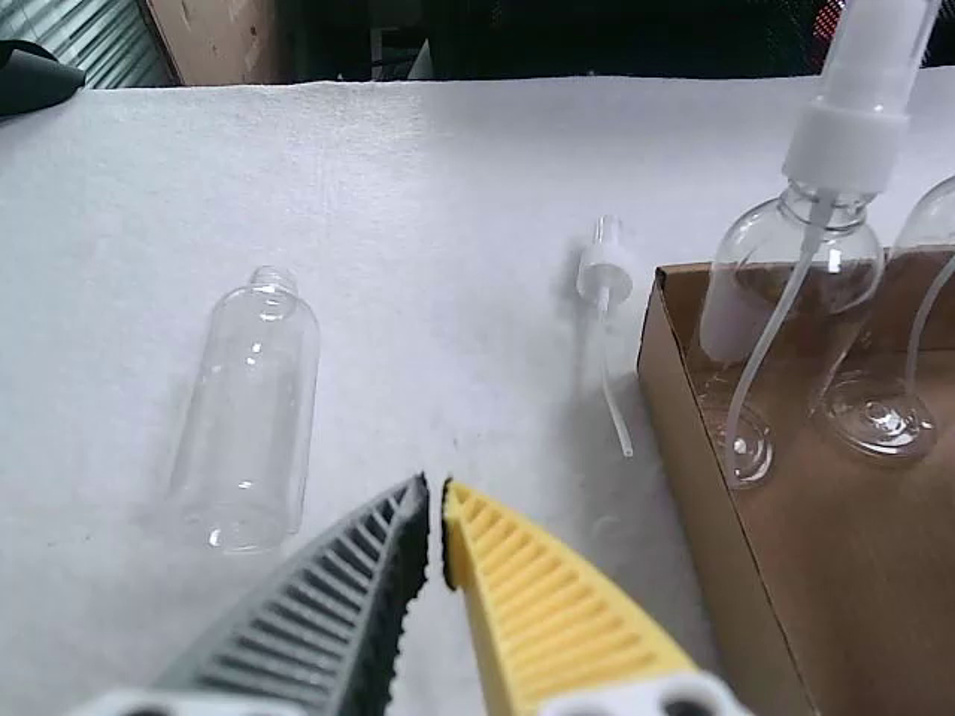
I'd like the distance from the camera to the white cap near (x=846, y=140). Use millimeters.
145
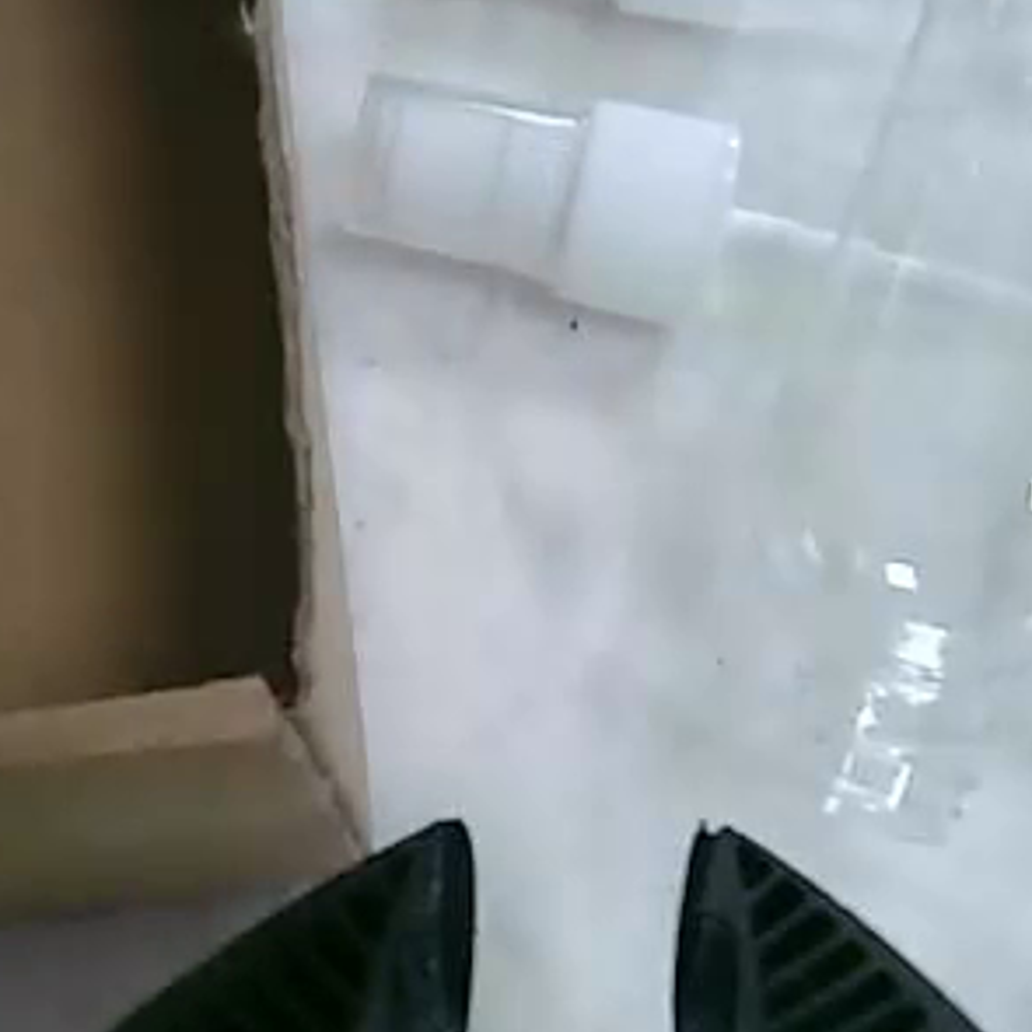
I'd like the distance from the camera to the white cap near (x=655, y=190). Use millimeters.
174
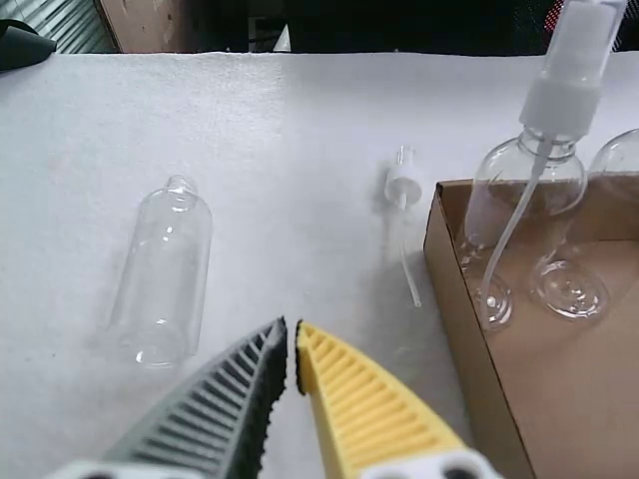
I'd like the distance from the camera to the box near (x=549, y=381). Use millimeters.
211
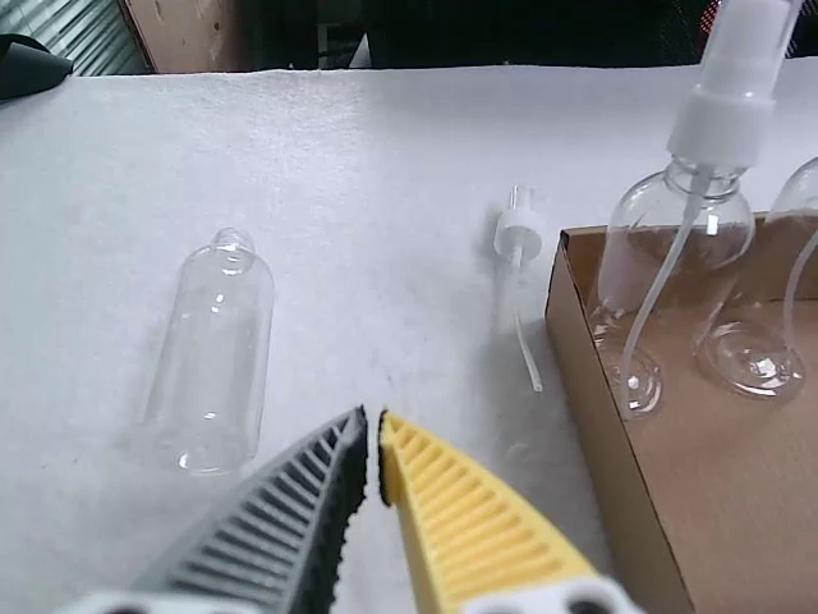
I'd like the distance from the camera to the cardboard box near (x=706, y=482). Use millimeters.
210
